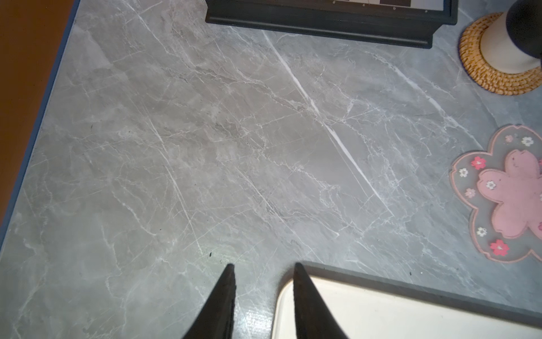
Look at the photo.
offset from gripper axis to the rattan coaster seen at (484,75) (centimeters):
right: 28.2, up: 7.5
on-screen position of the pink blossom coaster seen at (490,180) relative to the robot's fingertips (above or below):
above
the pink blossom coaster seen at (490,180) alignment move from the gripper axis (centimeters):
right: 27.1, down: 2.8
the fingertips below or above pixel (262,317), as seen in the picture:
above
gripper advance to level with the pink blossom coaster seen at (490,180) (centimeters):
13.0
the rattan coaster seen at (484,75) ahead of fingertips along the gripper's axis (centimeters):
19.8
